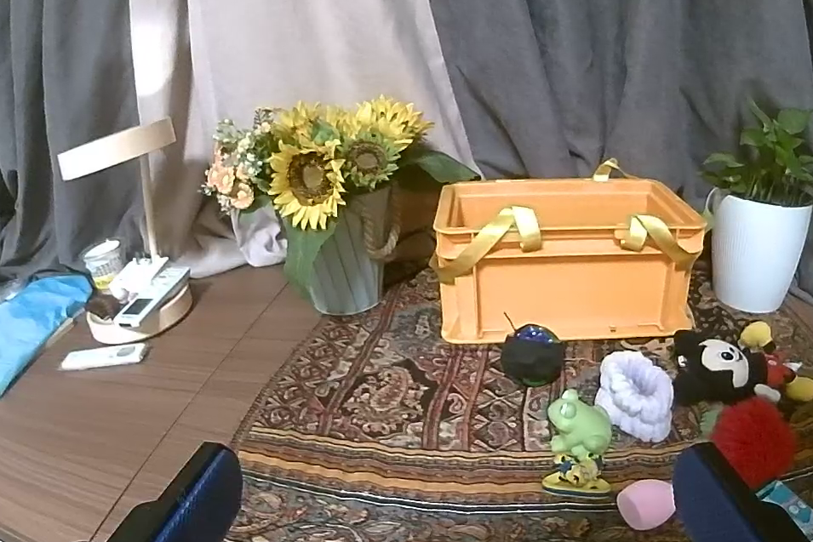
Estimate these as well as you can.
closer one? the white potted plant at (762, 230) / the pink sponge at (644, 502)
The pink sponge is nearer the lens.
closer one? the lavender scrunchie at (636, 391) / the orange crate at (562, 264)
The lavender scrunchie is nearer the lens.
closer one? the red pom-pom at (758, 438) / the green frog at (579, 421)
The red pom-pom is nearer the lens.
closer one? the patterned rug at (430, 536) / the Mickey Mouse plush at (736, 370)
The patterned rug is nearer the lens.
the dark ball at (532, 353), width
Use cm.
Roughly 6.3cm.
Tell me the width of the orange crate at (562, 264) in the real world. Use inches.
11.6in
